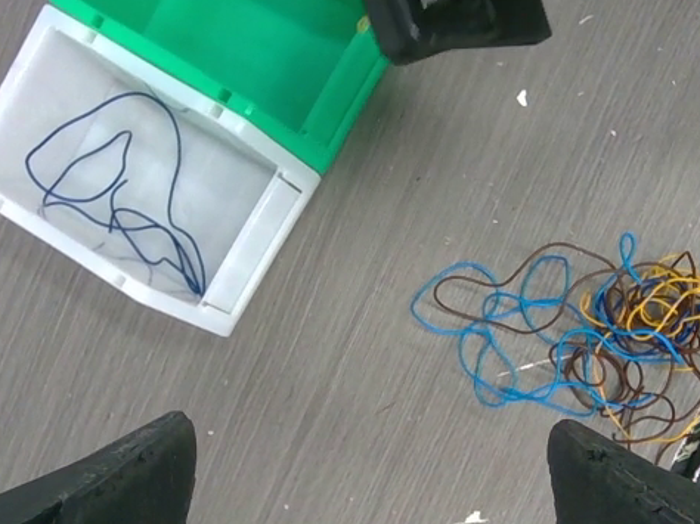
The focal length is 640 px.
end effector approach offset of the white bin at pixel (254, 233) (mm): 225
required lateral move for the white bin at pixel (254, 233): left
